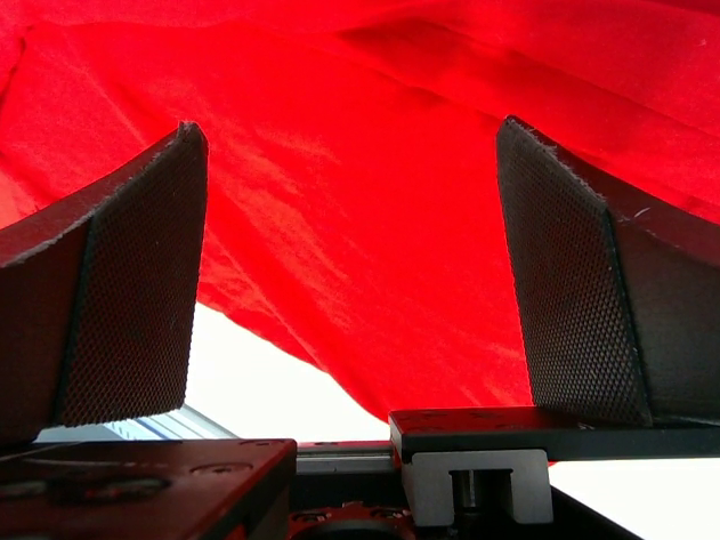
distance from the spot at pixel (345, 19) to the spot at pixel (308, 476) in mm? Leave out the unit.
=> 169
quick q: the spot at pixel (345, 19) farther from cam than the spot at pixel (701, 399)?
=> yes
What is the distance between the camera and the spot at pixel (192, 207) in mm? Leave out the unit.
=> 111
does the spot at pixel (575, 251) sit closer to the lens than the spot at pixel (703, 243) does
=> no
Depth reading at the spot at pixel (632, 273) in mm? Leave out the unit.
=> 74
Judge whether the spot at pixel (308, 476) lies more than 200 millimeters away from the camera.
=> no
